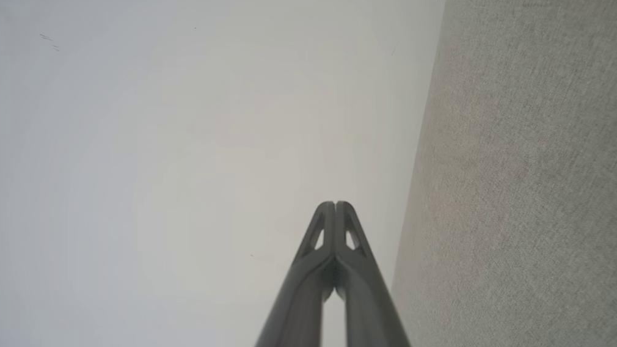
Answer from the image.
larger camera distance point [595, 290] or point [171, 219]: point [171, 219]
straight-line distance point [152, 13] to point [595, 290]: 581 mm
measured depth of point [537, 194]: 161 mm
point [74, 94] range from camera: 512 mm
deeper object, point [166, 344] vs point [152, 13]: point [166, 344]
point [111, 149] observed depth: 557 mm
dist point [74, 94] to point [171, 219]: 271 mm
